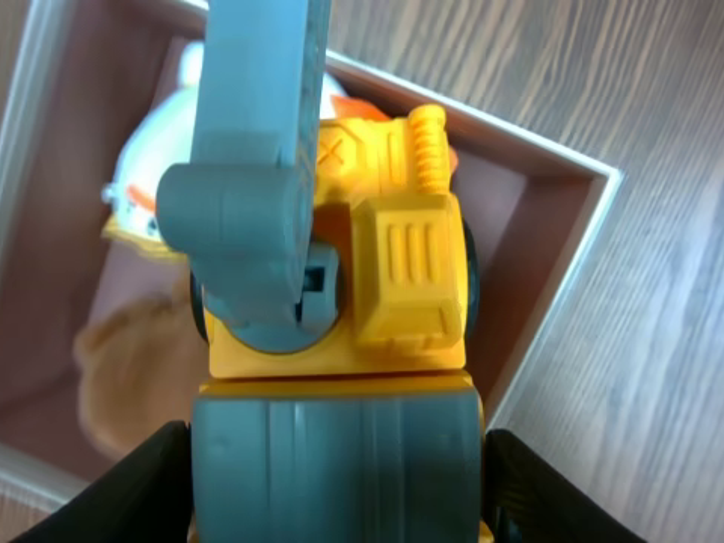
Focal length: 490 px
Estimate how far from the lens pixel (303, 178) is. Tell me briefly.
The range from the camera to pixel (303, 178) is 6.5 cm.
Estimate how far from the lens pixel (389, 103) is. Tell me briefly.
The range from the camera to pixel (389, 103) is 17.5 cm.
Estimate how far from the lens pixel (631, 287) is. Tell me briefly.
The range from the camera to pixel (631, 287) is 24.8 cm.
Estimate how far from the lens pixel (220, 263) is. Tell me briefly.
The range from the camera to pixel (220, 263) is 6.0 cm.
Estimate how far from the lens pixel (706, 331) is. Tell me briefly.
The range from the camera to pixel (706, 331) is 24.9 cm.
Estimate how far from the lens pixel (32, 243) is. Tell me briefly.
The range from the camera to pixel (32, 243) is 18.8 cm.
